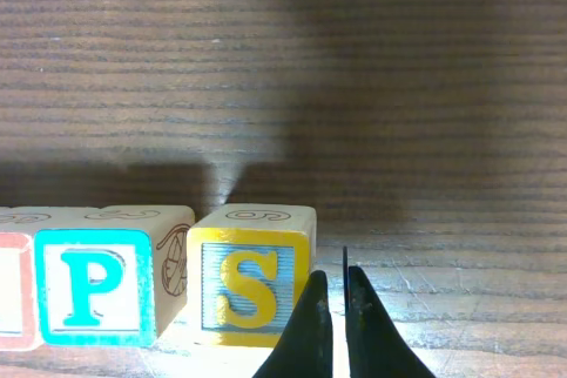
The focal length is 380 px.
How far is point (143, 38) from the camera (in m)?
0.116
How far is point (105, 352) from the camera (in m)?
0.126
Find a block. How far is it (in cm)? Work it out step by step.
Position in the image: (252, 242)
Edges: (190, 274), (308, 276)
Span in the image = sqrt((308 - 190)^2 + (276 - 274)^2) = 118 px
Actual span ≈ 2.8 cm
Distance from the camera = focal length * actual span / span in the image = 380 * 2.8 / 118 = 9.0 cm
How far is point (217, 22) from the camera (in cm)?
11.5
